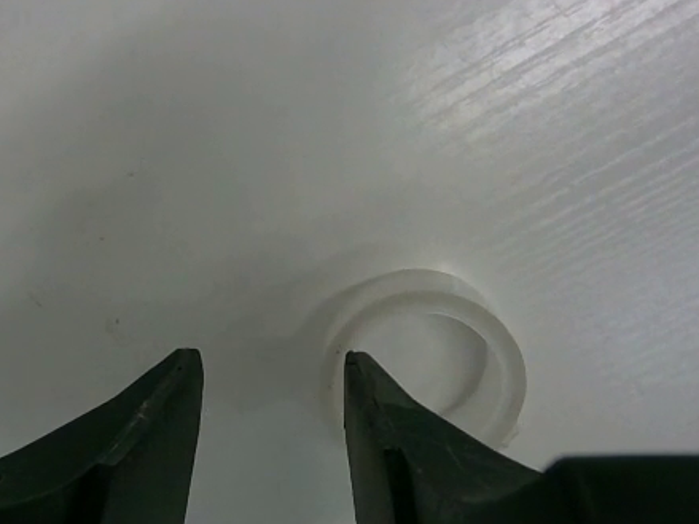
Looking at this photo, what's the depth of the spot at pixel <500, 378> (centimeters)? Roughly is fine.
17 centimeters
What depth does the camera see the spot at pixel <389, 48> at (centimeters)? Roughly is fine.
15 centimeters
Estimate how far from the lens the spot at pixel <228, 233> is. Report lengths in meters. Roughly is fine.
0.16 meters
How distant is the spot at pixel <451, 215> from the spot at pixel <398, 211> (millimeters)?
13 millimeters
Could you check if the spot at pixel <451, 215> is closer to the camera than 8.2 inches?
Yes
